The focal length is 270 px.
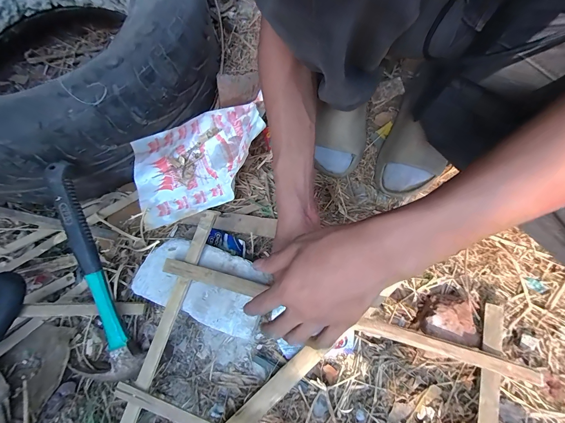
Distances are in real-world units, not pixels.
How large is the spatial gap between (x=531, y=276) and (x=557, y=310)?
53 millimetres

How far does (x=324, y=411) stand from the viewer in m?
0.374

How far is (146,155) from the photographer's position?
1.565 ft

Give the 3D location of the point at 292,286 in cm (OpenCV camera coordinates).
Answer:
(0.9, 6.5, 23.4)

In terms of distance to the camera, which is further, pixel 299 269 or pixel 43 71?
pixel 43 71

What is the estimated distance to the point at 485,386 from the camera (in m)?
0.338

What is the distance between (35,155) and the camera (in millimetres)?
385

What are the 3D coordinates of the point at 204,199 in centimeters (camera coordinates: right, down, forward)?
(-14.3, -2.2, 49.8)

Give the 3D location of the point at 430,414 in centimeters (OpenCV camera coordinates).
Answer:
(19.7, 27.1, 36.2)

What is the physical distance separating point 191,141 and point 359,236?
0.442 meters

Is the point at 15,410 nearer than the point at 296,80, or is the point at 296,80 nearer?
the point at 296,80

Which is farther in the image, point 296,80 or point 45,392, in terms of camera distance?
point 45,392

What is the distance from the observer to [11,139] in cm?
36.2

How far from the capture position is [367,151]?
518mm

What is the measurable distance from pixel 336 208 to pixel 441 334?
0.241 meters

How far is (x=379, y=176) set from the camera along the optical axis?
1.627 ft

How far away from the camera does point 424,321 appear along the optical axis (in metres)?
0.386

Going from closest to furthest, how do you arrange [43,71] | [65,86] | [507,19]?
1. [507,19]
2. [65,86]
3. [43,71]

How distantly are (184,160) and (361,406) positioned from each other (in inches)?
19.87

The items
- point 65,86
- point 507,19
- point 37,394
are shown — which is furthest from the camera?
point 37,394

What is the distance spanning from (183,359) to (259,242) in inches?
8.49

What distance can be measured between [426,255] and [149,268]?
1.214ft

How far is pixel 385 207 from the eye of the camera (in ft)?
1.640
